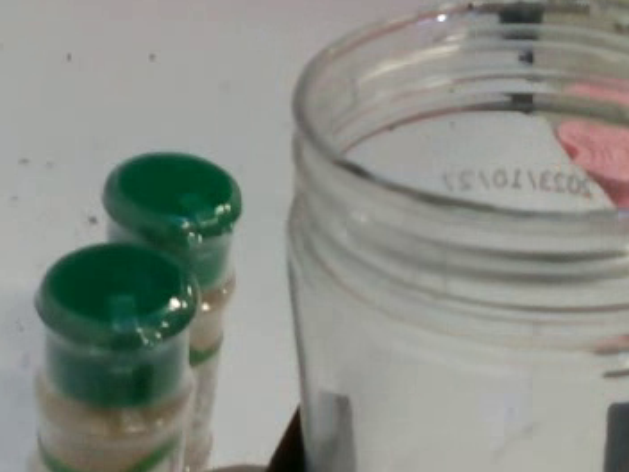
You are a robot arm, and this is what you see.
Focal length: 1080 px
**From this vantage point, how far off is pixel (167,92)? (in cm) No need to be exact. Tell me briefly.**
Pixel (167,92) sits 55 centimeters from the camera.

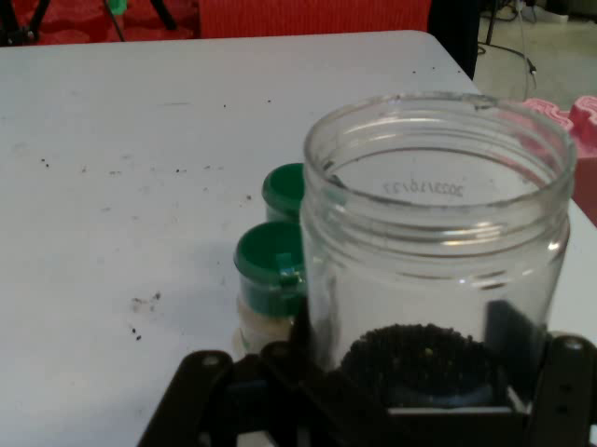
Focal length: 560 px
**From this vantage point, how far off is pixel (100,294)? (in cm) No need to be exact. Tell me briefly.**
Pixel (100,294) sits 35 centimeters from the camera.

